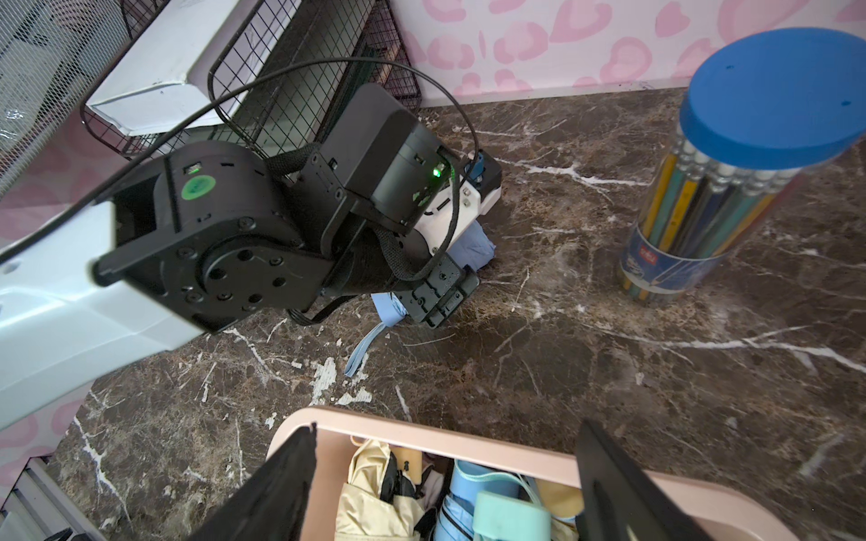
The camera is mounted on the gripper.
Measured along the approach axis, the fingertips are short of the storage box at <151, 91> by 0.243 m.
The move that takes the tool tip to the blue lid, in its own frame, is 0.147 m right, 0.090 m up and 0.090 m forward.
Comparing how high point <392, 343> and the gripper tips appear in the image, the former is higher.
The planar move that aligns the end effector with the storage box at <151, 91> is 0.254 m left and 0.102 m up.
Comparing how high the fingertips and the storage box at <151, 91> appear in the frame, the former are lower.
